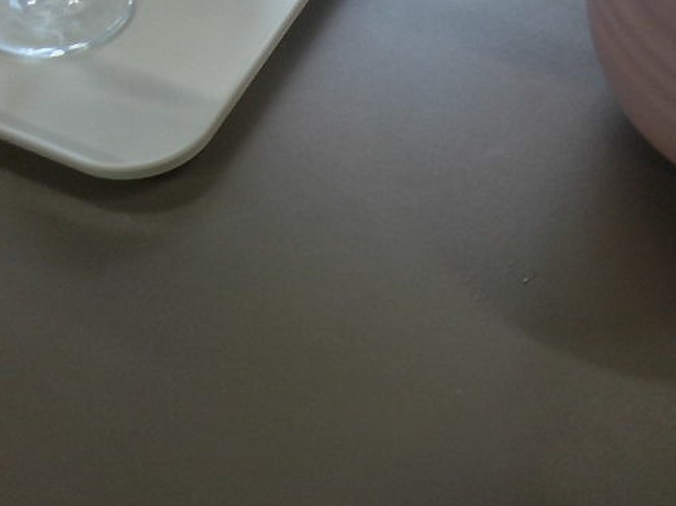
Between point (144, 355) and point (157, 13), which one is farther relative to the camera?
point (157, 13)

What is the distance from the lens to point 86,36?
0.30 metres

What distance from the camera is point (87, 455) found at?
8.06 inches

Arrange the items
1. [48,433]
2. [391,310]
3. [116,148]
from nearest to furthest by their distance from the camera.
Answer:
[48,433]
[391,310]
[116,148]

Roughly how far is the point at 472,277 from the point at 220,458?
114mm

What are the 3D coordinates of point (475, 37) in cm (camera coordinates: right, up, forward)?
(6.9, 10.8, 32.0)

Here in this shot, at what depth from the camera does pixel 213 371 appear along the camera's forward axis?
221 mm

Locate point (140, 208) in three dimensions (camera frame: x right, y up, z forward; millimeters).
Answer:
(-79, 18, 261)

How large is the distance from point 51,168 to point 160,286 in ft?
0.25

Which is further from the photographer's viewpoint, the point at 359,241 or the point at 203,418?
the point at 359,241

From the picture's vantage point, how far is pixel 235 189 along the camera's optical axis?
270 mm

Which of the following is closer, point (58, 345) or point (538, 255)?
point (58, 345)

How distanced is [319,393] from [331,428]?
1.3 centimetres

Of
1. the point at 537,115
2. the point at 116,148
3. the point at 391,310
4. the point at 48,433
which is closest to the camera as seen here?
the point at 48,433

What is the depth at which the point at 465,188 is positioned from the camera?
0.892 ft

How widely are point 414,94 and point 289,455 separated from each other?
0.17 meters

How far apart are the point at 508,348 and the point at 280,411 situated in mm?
83

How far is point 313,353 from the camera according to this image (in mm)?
225

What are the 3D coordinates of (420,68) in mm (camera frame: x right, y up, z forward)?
(40, 89, 308)

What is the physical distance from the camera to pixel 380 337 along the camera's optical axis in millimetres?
230

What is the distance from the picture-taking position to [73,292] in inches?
9.36

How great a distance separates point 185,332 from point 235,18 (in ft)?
0.54

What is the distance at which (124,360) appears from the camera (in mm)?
223
